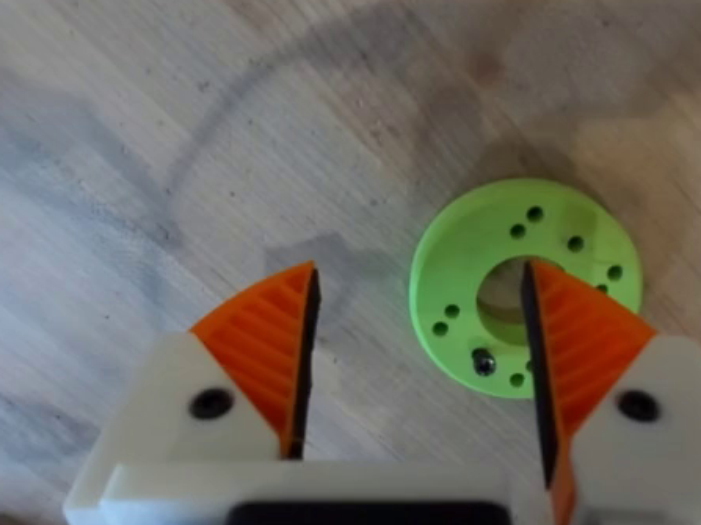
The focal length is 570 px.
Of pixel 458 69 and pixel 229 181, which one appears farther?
pixel 229 181

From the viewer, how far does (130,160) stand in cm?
23.1

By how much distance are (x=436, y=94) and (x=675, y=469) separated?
0.145 meters

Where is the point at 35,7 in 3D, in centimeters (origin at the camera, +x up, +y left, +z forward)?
(9.1, 11.2, 21.6)

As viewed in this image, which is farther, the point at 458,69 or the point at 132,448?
the point at 458,69

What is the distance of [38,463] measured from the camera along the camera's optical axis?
0.291 meters

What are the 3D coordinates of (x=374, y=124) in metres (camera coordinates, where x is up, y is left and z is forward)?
(0.052, -0.009, 0.214)

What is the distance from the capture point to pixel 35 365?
0.889 feet

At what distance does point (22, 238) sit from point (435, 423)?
0.623 ft

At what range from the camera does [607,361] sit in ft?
0.495

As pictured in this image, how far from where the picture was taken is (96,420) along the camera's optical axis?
0.278 m

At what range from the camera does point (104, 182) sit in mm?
236

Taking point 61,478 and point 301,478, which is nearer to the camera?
point 301,478

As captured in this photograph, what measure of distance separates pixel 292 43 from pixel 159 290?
0.116 m

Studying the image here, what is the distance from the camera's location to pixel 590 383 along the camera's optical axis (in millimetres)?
145

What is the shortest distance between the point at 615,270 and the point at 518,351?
0.157 ft

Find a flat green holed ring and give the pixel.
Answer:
[446, 273]

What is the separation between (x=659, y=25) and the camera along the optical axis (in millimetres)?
189
